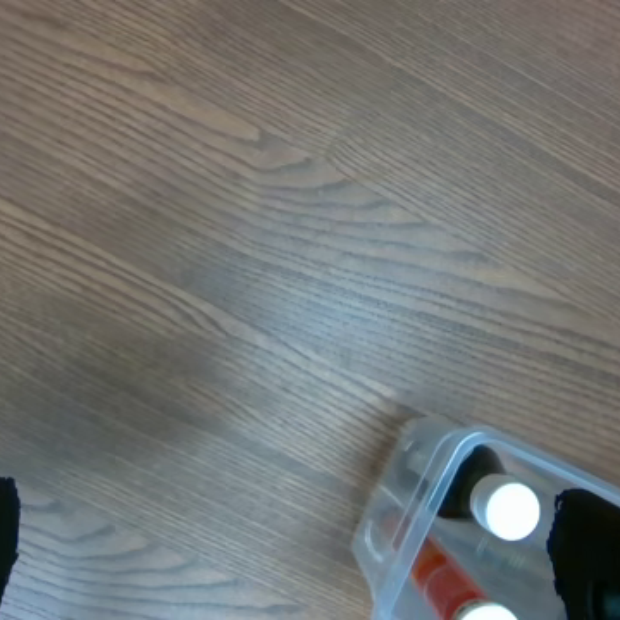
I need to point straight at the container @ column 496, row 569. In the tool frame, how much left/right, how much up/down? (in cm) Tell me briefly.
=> You'd move 15.7 cm right and 27.7 cm down.
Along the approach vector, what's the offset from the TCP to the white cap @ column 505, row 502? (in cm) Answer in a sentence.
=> Projected onto the approach axis, the distance from the fingertips to the white cap @ column 505, row 502 comes to 14.3 cm.
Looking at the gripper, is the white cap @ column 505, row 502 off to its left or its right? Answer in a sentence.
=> With the gripper as reference, the white cap @ column 505, row 502 sits to the right.
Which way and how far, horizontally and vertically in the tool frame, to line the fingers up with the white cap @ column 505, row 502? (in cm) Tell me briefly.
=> Move 11.4 cm right and 14.1 cm down.
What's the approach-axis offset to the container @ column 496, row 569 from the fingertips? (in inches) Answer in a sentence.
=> Projected onto the approach axis, the distance from the fingertips to the container @ column 496, row 569 comes to 8.4 in.
